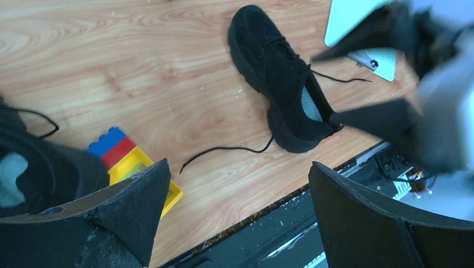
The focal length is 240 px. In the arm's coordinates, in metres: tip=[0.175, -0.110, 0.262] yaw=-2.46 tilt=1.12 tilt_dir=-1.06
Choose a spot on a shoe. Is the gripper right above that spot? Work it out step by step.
Shoe: pixel (275, 72)
Where the gripper would land: (184, 176)
Error right in the image ≈ 0.124 m
Error up in the image ≈ 0.166 m
Image right, in the arm's axes = (cos(yaw), sin(yaw)) = (cos(-2.46), sin(-2.46)) = (-0.777, -0.630)
Image up, in the arm's axes = (-sin(yaw), cos(yaw)) = (0.630, -0.777)
Move = error right × image right + error up × image up = 0.124 × (-0.777, -0.630) + 0.166 × (0.630, -0.777) = (0.008, -0.207) m
Target = tip + move = (0.175, -0.110) + (0.008, -0.207) = (0.183, -0.317) m
Distance to move = √(0.008² + (-0.207)²) = 0.207 m
Lined up (within 0.02 m)? 0.207 ≥ 0.02, so no
